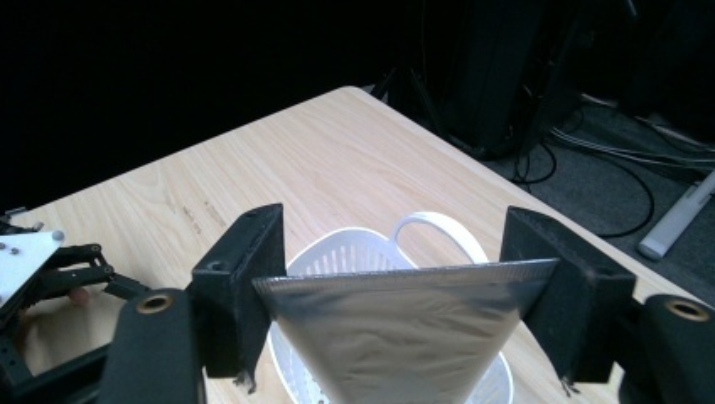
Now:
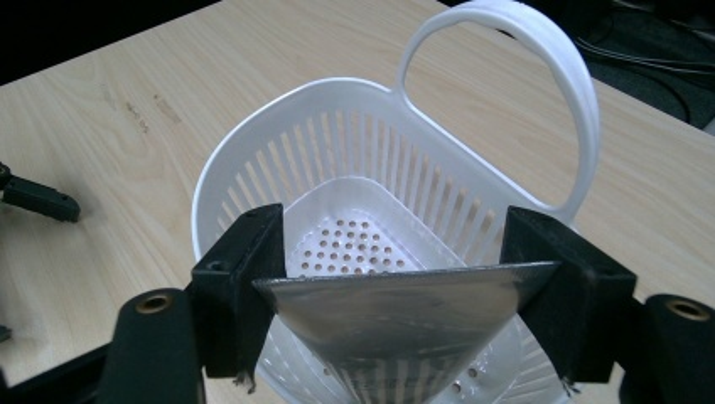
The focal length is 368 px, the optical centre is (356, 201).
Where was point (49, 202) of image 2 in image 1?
[135, 293]
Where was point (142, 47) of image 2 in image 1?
[194, 159]
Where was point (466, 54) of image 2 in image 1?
[445, 177]
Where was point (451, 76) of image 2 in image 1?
[433, 196]
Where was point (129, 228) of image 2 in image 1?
hidden
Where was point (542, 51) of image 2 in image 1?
[465, 253]
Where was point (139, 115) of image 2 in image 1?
[193, 218]
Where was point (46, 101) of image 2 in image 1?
[121, 203]
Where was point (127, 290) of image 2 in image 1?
hidden
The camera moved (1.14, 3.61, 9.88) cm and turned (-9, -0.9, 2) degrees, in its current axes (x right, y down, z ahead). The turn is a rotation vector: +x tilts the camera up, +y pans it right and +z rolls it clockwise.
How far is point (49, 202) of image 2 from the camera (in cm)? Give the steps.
In image 1: (135, 293)
Lens distortion: small
Without the rotation = (135, 293) rotated by (9, 0.9, -2) degrees = (151, 240)
Disparity in x = 151 - 49 = 102 px
Pixels from centre = 151 - 356 = -205 px
Depth = (focal length · move right - pixels from centre · move ahead) / disparity = (368 · 1.14 - (-205) · 9.88) / 102 = (419.52 - (-2025.4)) / 102 = 2444.92 / 102 = 24.0 cm
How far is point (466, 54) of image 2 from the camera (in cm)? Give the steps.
In image 1: (445, 177)
Lens distortion: small
Without the rotation = (445, 177) rotated by (9, 0.9, -2) degrees = (451, 114)
Disparity in y = 114 - 54 = 60 px
Pixels from centre = 114 - 201 = -87 px
Depth = (focal length · move down - pixels from centre · move ahead) / disparity = (368 · 3.61 - (-87) · 9.88) / 60 = (1328.48 - (-859.56)) / 60 = 2188.04 / 60 = 36.5 cm
